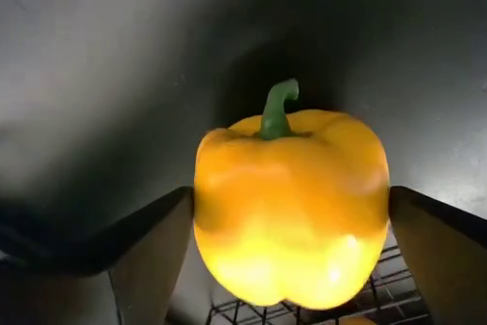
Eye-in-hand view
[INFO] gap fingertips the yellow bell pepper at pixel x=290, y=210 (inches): 0.6
